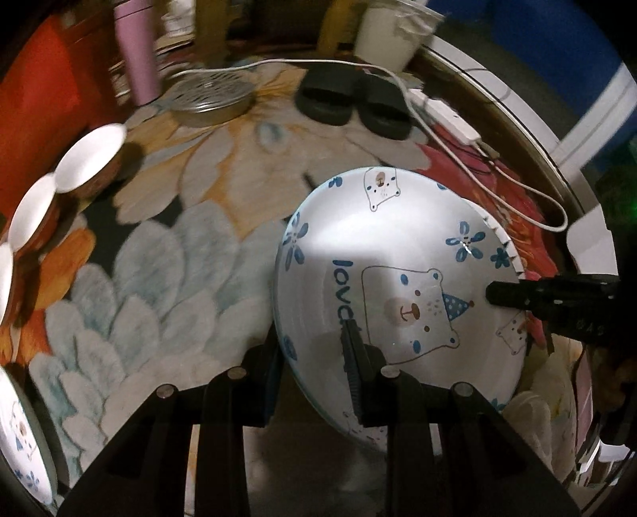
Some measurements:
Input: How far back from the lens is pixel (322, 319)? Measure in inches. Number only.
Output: 5.0
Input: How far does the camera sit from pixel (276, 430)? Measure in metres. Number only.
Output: 0.165
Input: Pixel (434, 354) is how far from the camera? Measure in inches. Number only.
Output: 5.5
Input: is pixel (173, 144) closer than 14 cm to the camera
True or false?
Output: False.
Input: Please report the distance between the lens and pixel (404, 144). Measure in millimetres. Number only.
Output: 345
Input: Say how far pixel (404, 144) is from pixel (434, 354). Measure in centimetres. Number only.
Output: 33.1
